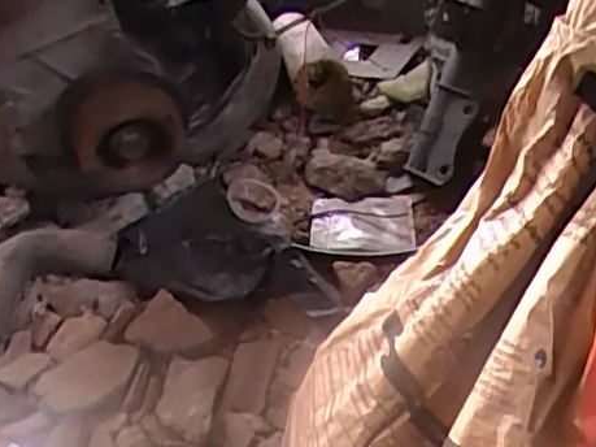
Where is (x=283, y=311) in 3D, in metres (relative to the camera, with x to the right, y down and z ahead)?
(-0.017, 0.102, 0.904)

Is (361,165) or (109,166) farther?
(361,165)

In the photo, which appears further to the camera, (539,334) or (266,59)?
(266,59)

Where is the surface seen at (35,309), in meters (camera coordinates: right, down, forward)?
(-0.306, 0.101, 0.917)

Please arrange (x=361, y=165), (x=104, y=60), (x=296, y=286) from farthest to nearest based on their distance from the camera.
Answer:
1. (x=361, y=165)
2. (x=296, y=286)
3. (x=104, y=60)

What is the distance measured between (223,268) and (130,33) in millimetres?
286

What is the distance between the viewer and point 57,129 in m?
0.862

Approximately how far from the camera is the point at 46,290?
3.067ft

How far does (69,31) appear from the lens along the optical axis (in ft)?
2.663

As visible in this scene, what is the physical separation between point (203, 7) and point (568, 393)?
66.2cm

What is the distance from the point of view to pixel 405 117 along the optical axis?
1047 mm

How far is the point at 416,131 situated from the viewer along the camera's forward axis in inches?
39.32

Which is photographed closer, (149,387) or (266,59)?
(149,387)

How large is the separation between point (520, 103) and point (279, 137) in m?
0.663

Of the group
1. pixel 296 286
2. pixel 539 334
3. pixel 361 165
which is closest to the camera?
pixel 539 334

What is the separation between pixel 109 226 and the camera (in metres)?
1.014

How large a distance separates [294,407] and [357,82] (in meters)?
0.671

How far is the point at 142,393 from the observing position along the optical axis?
0.855 m

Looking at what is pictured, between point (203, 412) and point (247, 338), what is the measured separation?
0.111 meters

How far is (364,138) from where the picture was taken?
1.073m

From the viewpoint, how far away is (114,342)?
35.36 inches

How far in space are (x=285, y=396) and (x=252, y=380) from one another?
0.045 m

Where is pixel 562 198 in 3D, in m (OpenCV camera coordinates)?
(0.153, -0.015, 0.442)
